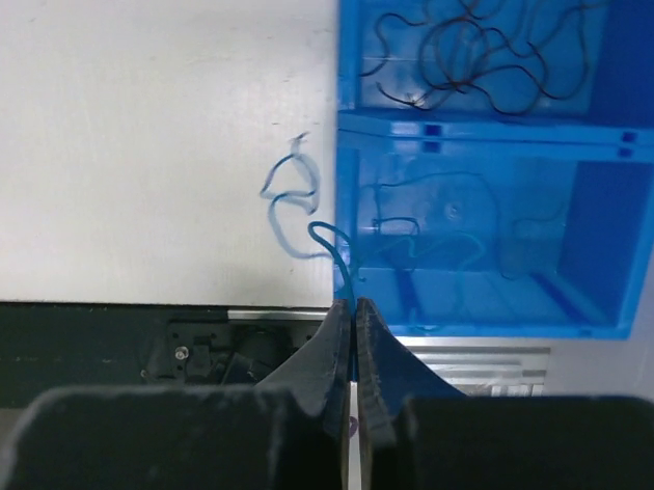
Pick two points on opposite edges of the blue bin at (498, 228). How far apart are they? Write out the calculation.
Real size ≈ 14.8 cm
Edges: (496, 335), (506, 142)
Size in pixels = sqrt((506 - 496)^2 + (335 - 142)^2) = 193 px
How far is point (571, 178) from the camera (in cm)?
42.1
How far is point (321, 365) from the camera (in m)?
0.09
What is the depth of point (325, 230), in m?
0.44
